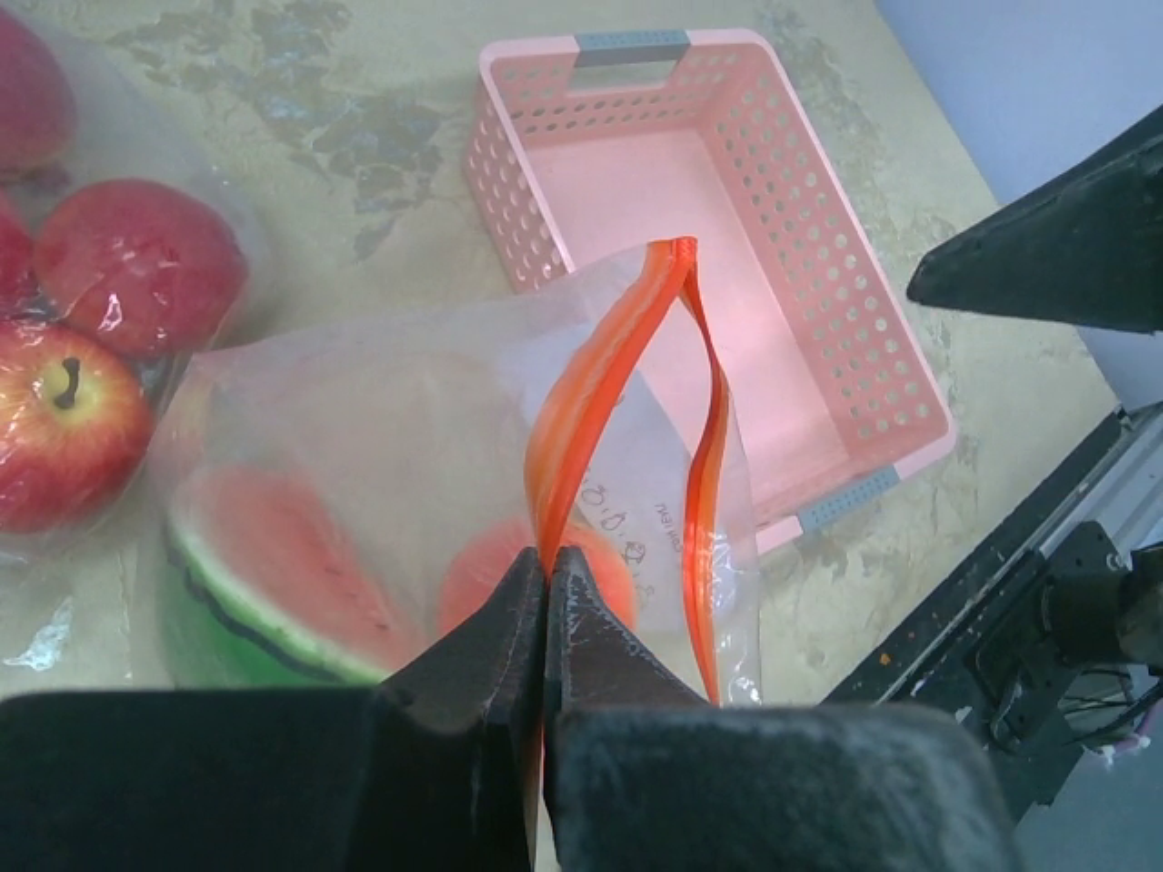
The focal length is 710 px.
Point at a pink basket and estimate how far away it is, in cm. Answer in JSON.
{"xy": [709, 153], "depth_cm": 51.3}
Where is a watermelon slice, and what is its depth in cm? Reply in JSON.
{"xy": [268, 600], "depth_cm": 25.1}
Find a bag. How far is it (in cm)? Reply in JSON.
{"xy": [357, 473], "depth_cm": 35.1}
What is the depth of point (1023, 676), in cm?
49.1
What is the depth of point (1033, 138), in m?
0.65
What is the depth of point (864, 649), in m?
0.46
